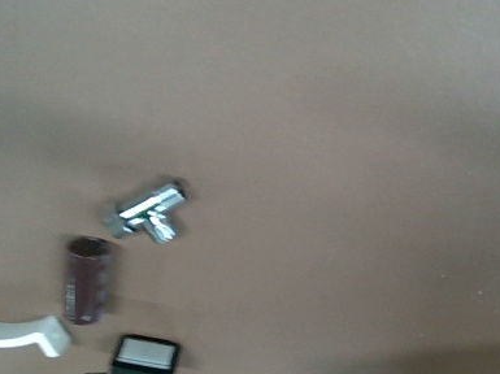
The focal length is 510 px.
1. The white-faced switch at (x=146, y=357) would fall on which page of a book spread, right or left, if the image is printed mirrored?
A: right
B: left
A
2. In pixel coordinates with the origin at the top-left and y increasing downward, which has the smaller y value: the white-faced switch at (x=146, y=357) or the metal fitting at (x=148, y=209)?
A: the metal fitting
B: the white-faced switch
A
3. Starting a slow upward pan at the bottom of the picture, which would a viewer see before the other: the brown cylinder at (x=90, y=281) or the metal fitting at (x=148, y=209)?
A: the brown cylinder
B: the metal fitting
A
